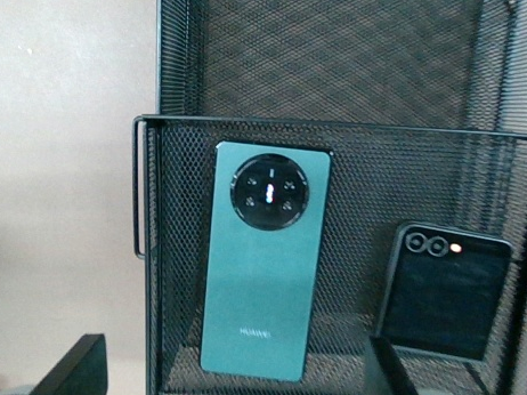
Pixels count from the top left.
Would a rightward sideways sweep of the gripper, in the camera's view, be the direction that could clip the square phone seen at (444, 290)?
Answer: yes
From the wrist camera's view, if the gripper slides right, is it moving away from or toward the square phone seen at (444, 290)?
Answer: toward
